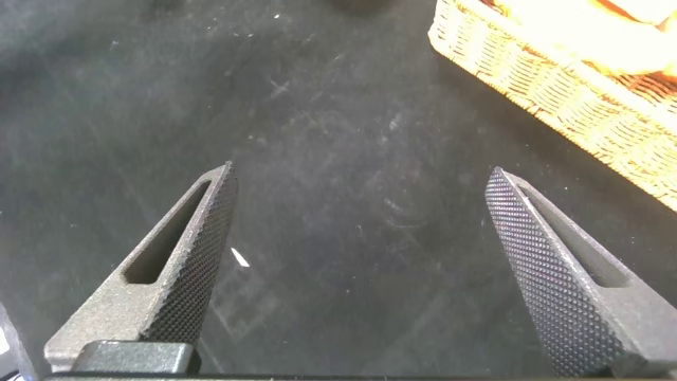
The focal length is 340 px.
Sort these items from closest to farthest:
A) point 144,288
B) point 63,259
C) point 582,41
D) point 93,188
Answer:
point 144,288 → point 582,41 → point 63,259 → point 93,188

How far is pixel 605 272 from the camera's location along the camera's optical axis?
0.277ft

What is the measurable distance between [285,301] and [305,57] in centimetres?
24.1

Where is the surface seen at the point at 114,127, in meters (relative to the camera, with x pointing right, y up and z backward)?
(-0.234, 0.070, -0.360)

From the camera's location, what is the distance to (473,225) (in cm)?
27.6

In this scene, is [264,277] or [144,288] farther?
[264,277]

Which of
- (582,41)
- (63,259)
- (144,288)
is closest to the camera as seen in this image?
(144,288)

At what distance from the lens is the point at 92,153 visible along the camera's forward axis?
353mm

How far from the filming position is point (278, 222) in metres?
0.300

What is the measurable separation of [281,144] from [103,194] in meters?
0.184

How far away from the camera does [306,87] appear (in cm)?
34.2

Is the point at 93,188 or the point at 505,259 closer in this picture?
the point at 505,259

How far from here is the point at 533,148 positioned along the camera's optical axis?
0.951 ft

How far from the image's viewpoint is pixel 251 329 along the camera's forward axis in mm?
274

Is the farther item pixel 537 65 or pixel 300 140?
pixel 300 140

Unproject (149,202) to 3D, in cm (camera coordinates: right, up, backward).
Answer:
(-17.7, -0.8, -32.4)

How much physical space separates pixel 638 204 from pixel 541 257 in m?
0.246

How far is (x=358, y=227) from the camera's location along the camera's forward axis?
11.39 inches

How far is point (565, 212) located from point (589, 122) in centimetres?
7.1

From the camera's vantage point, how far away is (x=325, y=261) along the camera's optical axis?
0.928 ft

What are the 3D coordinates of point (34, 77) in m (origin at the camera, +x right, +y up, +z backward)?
(-0.356, 0.137, -0.401)

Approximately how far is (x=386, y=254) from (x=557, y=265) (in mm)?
194

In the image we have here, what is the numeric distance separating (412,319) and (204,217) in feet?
0.668
